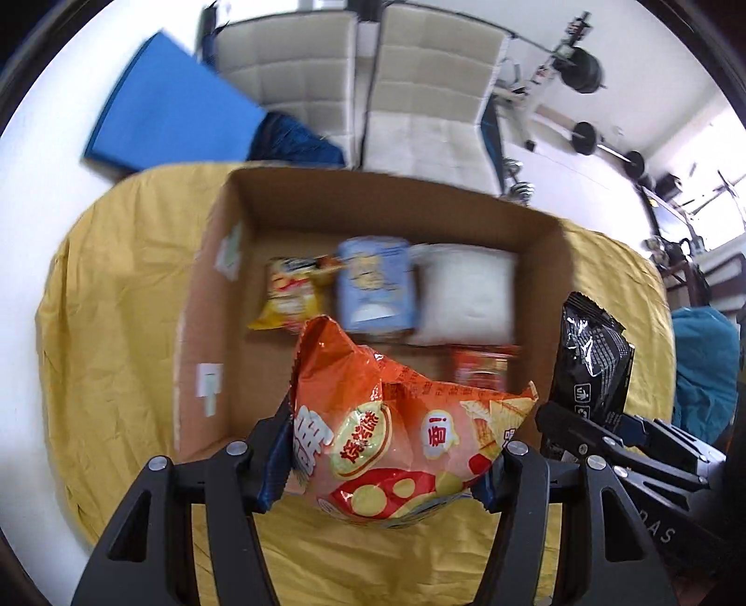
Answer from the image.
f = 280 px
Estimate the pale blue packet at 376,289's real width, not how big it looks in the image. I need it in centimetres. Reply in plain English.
The pale blue packet at 376,289 has a width of 8.6 centimetres.

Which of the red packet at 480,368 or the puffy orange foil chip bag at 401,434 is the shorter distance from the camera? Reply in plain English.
Between the red packet at 480,368 and the puffy orange foil chip bag at 401,434, the lens is nearest to the puffy orange foil chip bag.

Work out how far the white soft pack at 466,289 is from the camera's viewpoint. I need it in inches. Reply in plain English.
The distance from the camera to the white soft pack at 466,289 is 11.3 inches.

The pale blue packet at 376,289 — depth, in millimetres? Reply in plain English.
The distance from the camera to the pale blue packet at 376,289 is 292 millimetres.

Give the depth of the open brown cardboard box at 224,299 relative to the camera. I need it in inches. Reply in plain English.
The camera is separated from the open brown cardboard box at 224,299 by 10.5 inches.

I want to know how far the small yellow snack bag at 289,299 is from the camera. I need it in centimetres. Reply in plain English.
Looking through the camera, the small yellow snack bag at 289,299 is about 28.9 centimetres away.

